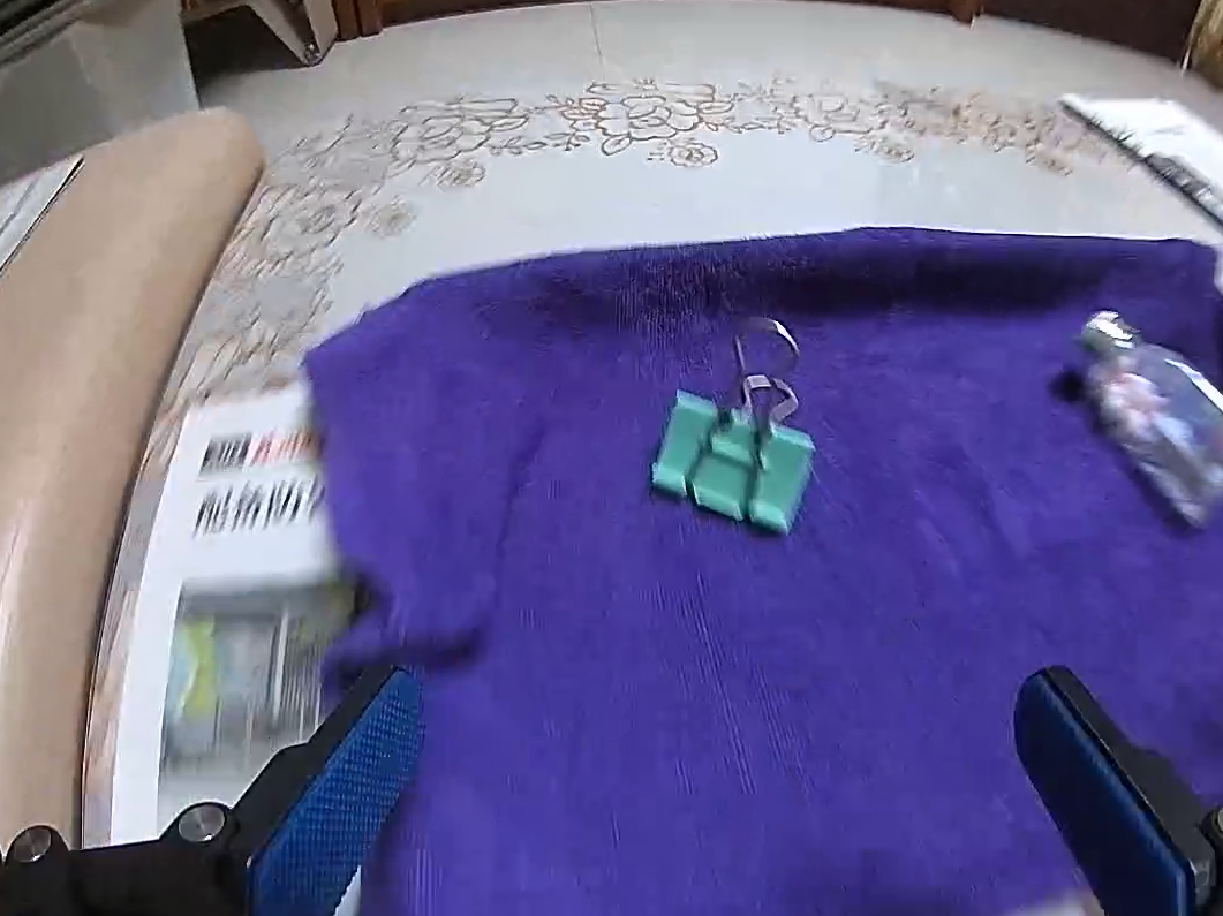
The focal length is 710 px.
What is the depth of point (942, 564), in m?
0.20
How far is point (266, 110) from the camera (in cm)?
123.3
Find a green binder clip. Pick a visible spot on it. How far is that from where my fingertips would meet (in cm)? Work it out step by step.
Where the fingertips would meet: at (718, 656), depth: about 13.1 cm
Green binder clip: at (740, 467), depth: about 20.2 cm
Ahead = object depth - fingertip depth = 20.2 - 13.1 = 7.1 cm
Right of the fingertips: about 0.6 cm
Down from the fingertips: about -3.6 cm
Distance = sqrt(ahead^2 + right^2 + down^2) = sqrt(7.1^2 + 0.6^2 + (-3.6)^2) = 8.0 cm
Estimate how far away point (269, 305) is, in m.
0.25
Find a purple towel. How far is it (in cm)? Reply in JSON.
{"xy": [715, 769], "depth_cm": 16.4}
